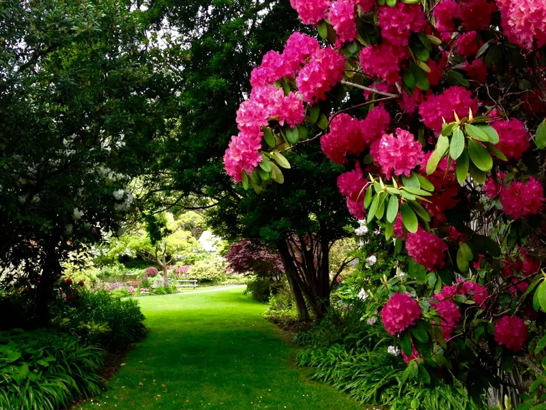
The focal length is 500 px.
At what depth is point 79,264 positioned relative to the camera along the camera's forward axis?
7.32 m

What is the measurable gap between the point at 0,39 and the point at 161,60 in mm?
3025

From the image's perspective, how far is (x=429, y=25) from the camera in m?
1.75

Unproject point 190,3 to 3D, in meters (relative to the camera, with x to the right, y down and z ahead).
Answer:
(-1.19, -2.91, 7.08)

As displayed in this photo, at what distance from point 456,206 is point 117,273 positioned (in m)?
20.3

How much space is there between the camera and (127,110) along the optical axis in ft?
20.1

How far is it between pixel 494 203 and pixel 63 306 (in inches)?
304

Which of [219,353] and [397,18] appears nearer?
[397,18]

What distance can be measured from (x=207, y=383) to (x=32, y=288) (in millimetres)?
3228

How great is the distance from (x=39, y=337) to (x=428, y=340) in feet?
17.9

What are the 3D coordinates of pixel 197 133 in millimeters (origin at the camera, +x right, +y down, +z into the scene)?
(-1113, -1053, 7248)

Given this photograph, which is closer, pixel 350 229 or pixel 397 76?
pixel 397 76

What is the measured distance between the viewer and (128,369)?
7009mm

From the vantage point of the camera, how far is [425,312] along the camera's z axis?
7.84 feet

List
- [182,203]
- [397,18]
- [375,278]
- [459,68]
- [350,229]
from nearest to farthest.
[397,18], [459,68], [375,278], [350,229], [182,203]

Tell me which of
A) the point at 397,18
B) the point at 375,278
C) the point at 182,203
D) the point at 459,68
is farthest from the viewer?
the point at 182,203

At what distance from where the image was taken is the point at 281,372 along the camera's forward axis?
6.82 metres

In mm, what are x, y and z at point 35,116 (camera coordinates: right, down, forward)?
(-2553, -948, 5248)

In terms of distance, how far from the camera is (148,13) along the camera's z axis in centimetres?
682

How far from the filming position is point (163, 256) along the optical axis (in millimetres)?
21183

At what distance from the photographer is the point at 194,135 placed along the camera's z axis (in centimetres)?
728

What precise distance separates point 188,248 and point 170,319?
10915 millimetres

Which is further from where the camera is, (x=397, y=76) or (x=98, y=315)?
(x=98, y=315)
